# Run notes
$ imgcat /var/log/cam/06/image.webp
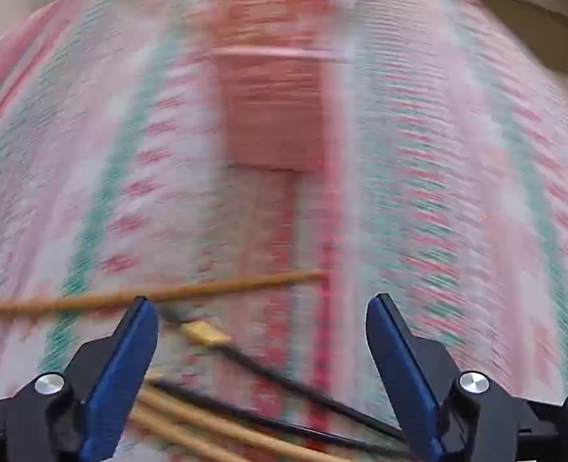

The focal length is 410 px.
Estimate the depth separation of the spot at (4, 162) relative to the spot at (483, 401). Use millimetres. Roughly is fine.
183
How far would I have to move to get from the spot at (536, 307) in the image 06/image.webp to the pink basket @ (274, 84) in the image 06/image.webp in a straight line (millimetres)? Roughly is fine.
201
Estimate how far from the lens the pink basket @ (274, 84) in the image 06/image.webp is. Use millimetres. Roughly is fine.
211
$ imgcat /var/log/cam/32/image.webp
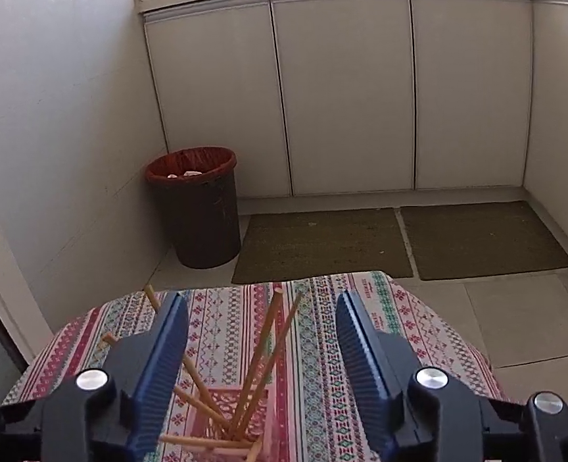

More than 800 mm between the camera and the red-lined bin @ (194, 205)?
Yes.
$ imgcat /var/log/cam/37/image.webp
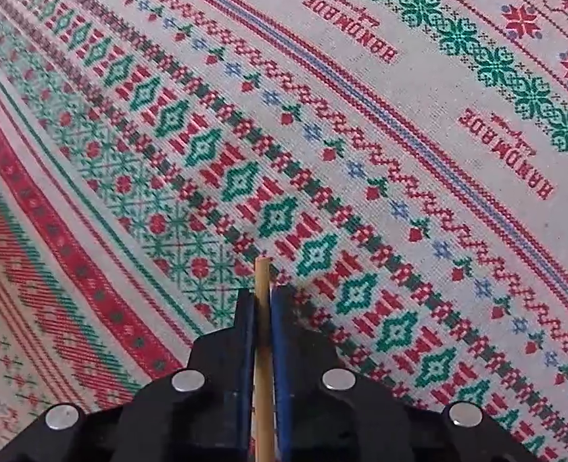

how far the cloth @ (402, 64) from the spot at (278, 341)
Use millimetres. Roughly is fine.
93
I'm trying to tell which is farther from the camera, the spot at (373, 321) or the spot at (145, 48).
spot at (145, 48)
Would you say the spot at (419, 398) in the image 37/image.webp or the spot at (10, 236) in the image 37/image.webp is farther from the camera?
spot at (10, 236) in the image 37/image.webp
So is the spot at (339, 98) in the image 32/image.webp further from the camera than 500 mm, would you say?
Yes.
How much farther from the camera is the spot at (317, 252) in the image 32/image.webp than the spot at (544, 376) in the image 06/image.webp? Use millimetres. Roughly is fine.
1007
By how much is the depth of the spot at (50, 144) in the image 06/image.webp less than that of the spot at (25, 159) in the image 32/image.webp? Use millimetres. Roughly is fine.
357
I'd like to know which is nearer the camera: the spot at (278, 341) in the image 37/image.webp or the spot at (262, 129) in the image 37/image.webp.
spot at (278, 341) in the image 37/image.webp
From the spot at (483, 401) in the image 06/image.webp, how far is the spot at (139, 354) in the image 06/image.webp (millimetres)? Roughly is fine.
82
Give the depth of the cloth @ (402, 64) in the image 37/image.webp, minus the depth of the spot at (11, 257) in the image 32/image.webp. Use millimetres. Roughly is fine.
-350
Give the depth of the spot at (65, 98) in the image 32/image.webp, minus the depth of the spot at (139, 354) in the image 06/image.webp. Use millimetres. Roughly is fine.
636
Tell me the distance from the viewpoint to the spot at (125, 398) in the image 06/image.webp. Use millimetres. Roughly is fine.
85
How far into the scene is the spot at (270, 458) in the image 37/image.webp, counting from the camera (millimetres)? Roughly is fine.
116
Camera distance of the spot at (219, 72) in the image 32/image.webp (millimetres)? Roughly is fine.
1138
